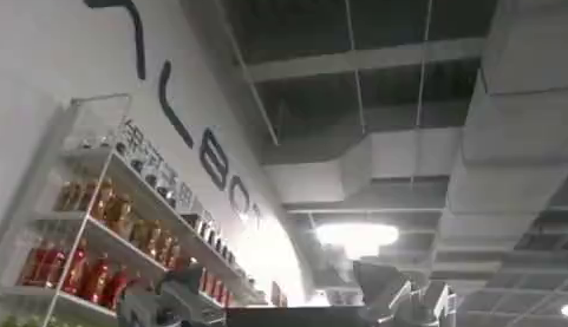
What depth would a depth sensor at the camera report for the surface at (2, 283)? roughly 1.51 m
How far does the camera sit from the surface at (110, 56)? roughly 2.51 m
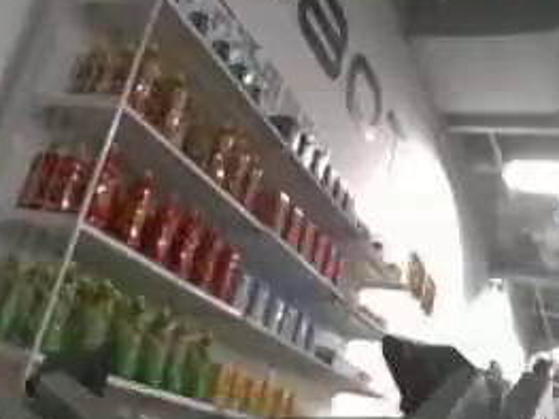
What depth would a depth sensor at the camera report for the surface at (45, 196)? roughly 1.80 m
How far does the camera sit from the surface at (162, 32)? roughly 2.00 m
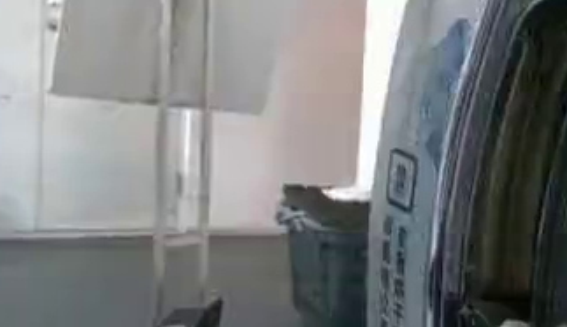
What depth would a depth sensor at the camera report for the surface at (106, 171)? roughly 3.32 m
How far does the camera sit from the surface at (155, 57)? roughly 1.37 m
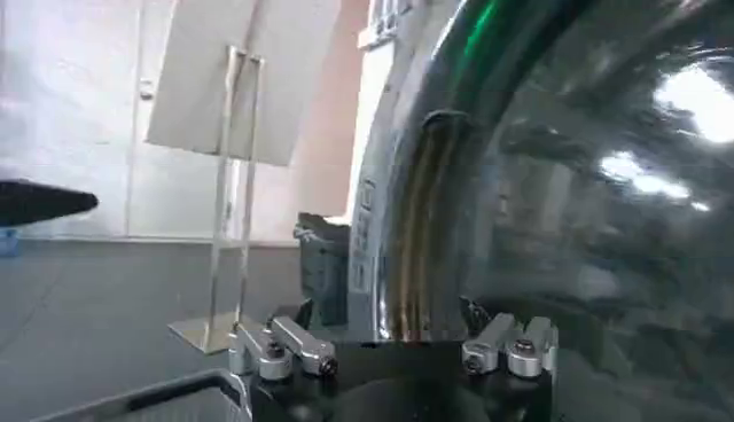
What depth would a depth sensor at the camera report for the surface at (321, 197)? roughly 3.56 m
How far does the camera sit from the surface at (200, 216)? roughly 3.27 m
